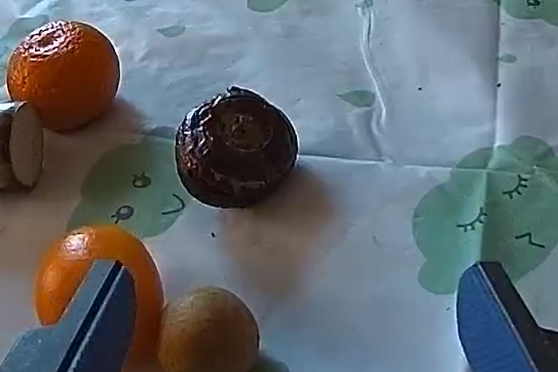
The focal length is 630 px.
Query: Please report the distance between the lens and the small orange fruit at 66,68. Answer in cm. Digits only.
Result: 22.7
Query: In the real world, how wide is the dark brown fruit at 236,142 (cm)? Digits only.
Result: 4.0
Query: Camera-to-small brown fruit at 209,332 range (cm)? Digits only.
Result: 14.3
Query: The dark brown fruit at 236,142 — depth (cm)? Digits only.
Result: 19.6
